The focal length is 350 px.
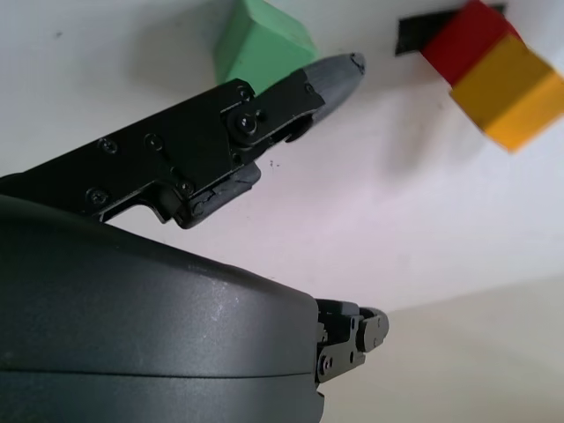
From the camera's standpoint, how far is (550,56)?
288mm

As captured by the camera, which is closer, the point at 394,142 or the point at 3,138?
the point at 3,138

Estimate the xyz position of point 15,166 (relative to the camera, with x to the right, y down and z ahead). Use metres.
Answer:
(-0.215, -0.036, 0.268)

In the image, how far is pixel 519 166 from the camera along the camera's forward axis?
0.386 meters

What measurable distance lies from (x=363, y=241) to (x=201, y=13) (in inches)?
12.48

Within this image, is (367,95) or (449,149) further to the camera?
(449,149)

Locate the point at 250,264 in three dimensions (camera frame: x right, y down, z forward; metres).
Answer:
(-0.049, 0.066, 0.438)

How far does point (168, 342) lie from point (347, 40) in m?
0.250

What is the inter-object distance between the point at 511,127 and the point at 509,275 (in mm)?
478

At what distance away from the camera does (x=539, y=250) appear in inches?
21.40

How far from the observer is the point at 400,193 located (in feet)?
1.290

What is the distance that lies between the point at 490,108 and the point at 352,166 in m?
0.148

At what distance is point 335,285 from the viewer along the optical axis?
52.3 cm

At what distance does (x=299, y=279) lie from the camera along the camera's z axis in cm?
49.2

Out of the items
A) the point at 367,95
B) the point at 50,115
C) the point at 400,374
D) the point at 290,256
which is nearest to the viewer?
the point at 50,115

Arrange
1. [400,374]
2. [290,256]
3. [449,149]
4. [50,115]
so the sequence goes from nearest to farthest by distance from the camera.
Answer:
[50,115] → [449,149] → [290,256] → [400,374]

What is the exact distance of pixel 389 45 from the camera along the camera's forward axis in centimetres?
26.0

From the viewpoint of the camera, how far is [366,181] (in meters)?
0.367

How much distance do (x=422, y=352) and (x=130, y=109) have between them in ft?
1.764

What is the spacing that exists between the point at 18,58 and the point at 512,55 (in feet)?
1.007

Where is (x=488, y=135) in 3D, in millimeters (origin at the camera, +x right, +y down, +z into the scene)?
(126, -49, 218)

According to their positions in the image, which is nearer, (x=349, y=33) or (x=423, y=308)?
(x=349, y=33)

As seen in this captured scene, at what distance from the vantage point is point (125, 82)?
23.9 cm
